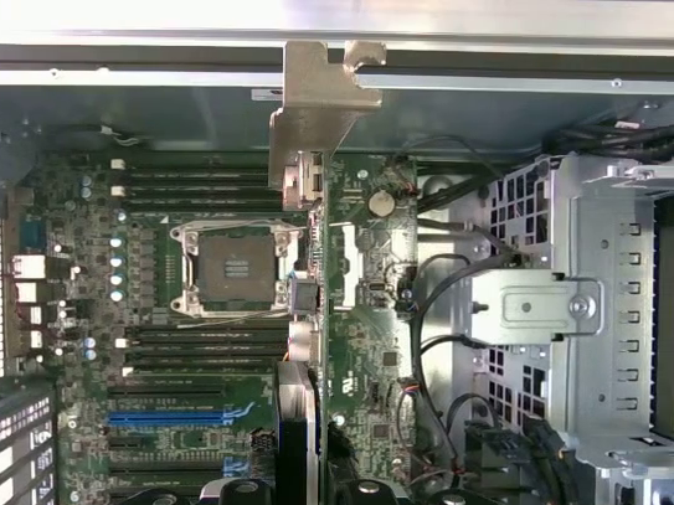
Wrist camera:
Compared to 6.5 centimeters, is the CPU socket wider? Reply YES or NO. YES
